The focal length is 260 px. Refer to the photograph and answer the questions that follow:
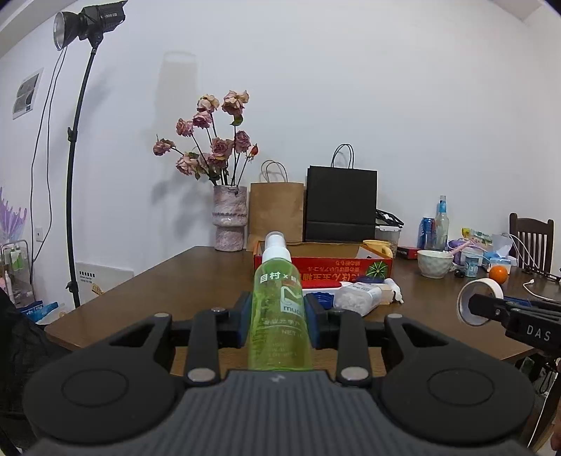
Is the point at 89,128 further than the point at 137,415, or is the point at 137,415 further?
the point at 89,128

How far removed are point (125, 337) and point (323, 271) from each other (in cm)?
53.3

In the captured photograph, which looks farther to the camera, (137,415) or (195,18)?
(195,18)

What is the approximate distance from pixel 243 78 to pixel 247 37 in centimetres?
23.9

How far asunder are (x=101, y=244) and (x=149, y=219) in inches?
13.37

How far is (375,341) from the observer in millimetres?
96

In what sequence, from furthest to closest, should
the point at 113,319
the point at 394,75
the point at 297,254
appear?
the point at 394,75
the point at 297,254
the point at 113,319

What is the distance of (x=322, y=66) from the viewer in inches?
37.48

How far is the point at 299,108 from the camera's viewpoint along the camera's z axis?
982 mm

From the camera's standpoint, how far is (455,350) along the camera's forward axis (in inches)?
2.38

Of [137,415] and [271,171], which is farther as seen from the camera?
[271,171]

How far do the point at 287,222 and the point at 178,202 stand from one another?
0.480 meters

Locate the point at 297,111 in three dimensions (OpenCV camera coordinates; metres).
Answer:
(0.074, -0.498, 0.985)

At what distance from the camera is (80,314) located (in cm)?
33.7

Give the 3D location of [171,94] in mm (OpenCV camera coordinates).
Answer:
(-490, -637, 999)

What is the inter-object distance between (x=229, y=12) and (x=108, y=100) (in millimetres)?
764

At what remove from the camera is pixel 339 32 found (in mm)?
923

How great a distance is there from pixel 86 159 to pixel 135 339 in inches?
56.36

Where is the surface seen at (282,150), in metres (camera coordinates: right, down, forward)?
(0.011, -0.333, 1.008)

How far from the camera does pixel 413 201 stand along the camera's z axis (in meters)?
1.002

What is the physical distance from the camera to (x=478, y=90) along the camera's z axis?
0.902 m

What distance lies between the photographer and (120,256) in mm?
1102

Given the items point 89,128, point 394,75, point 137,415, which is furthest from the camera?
point 89,128
